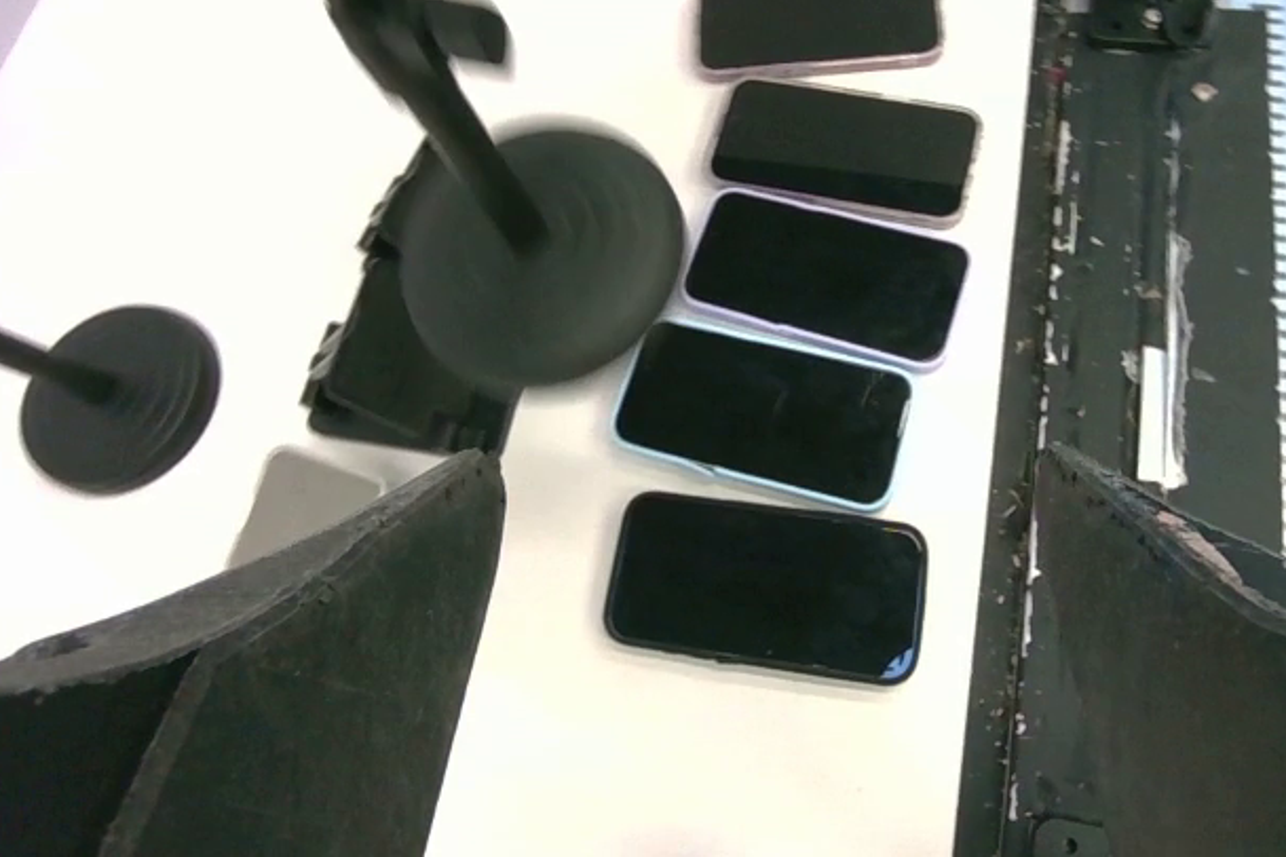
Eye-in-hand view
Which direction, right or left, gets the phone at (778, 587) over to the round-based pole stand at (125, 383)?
left
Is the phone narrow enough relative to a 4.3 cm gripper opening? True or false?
false
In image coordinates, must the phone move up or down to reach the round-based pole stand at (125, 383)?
up
